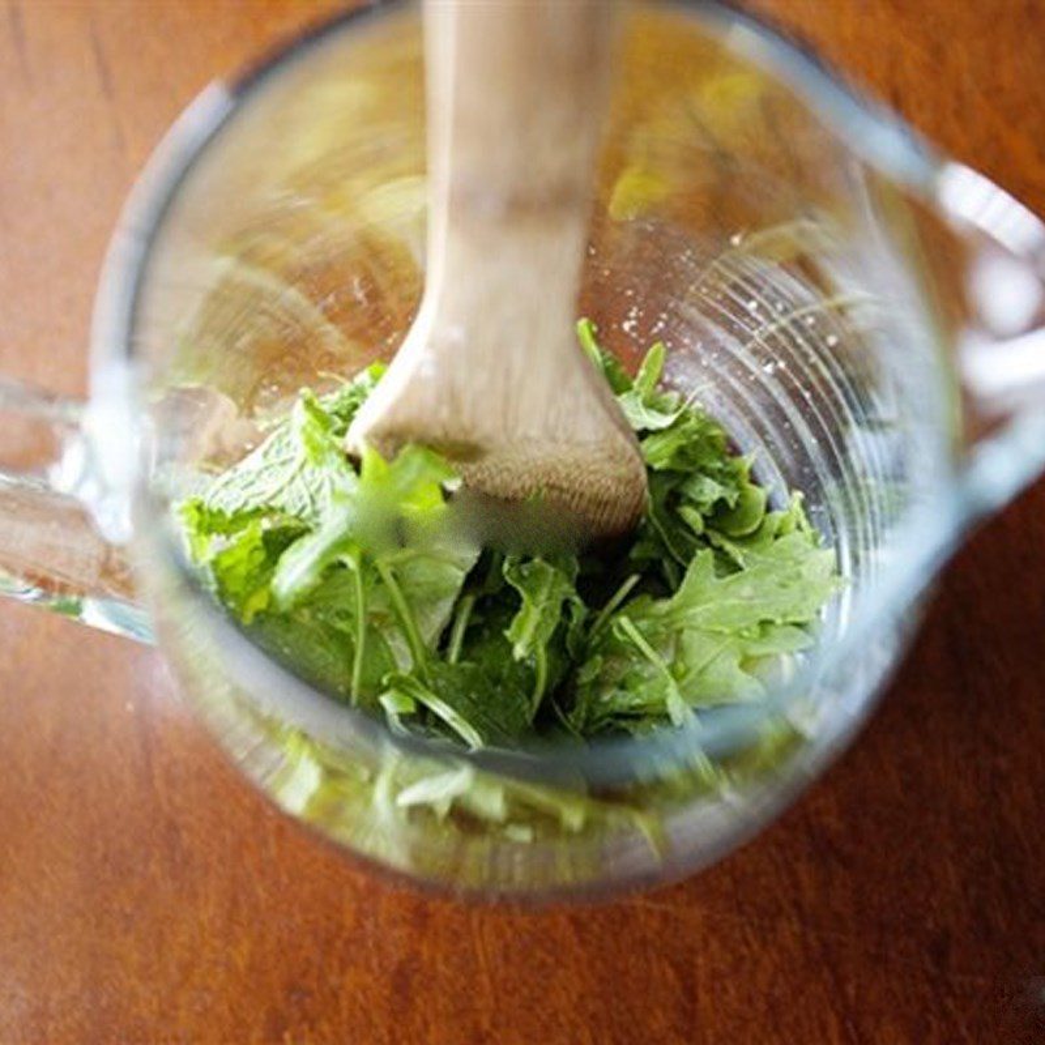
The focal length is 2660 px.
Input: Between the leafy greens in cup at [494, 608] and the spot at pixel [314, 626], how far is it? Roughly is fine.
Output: 40 mm or so.
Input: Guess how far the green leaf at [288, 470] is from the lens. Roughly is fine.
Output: 427 mm or so.
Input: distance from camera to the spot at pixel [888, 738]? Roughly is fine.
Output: Estimated at 475 mm.
